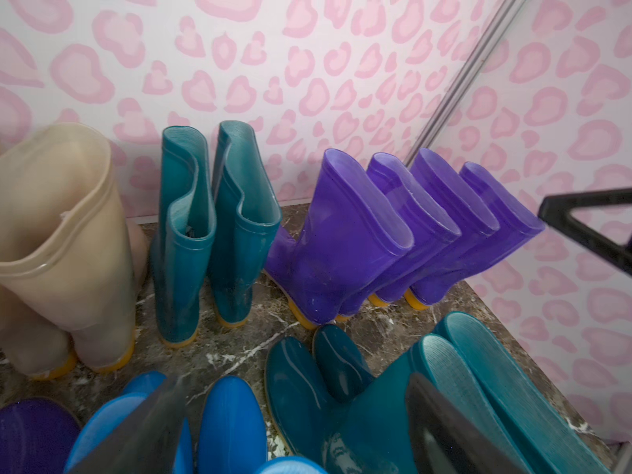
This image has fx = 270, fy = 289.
Q: how far the spot at pixel [424, 93] from the spot at pixel [533, 190]
Answer in centimeters.
A: 33.2 centimeters
Q: What is the depth value of the spot at pixel [171, 339]? Answer in centimeters.
A: 36.2 centimeters
Q: Are the camera and the spot at pixel [83, 166] less than 60 centimeters apart? (yes/no)
A: Yes
Q: What's the camera depth reading for the spot at pixel [424, 93]? Answer in centimeters.
A: 69.8 centimeters
Q: What is the distance between the camera and the spot at pixel [433, 279]? Answer in centimeters.
A: 56.1 centimeters
Q: Tell me if the spot at pixel [533, 190] is nearer to the camera than 30 centimeters. (yes/no)
A: No
Q: Does the spot at pixel [575, 294] fall at a range of less than 40 centimeters from the camera? (yes/no)
A: No
